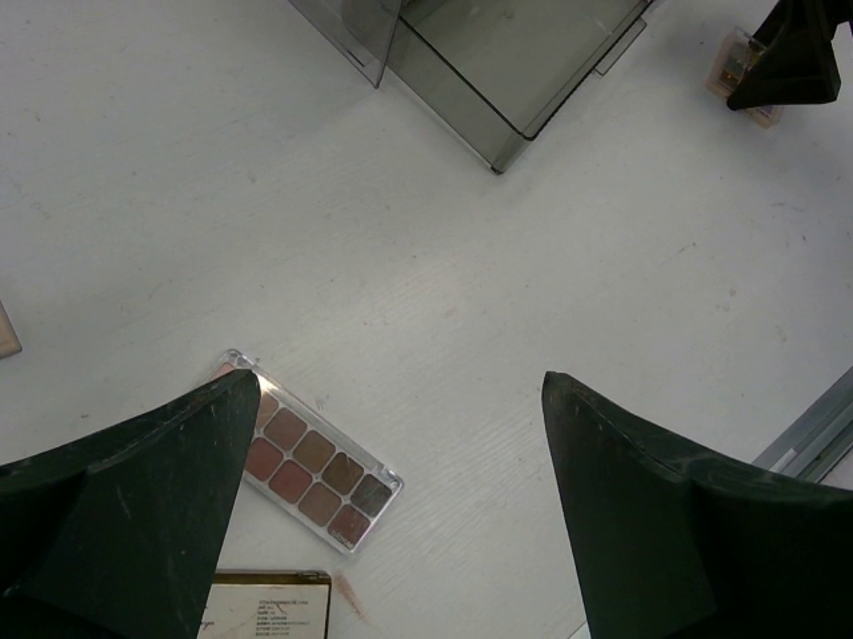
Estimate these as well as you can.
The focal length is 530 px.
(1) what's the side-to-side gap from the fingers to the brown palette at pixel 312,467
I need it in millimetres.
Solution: left 54
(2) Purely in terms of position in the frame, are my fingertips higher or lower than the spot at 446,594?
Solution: higher
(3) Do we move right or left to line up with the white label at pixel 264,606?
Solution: left
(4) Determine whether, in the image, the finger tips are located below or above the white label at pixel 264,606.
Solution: above
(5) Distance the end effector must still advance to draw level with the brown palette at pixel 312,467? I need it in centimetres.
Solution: 4.4
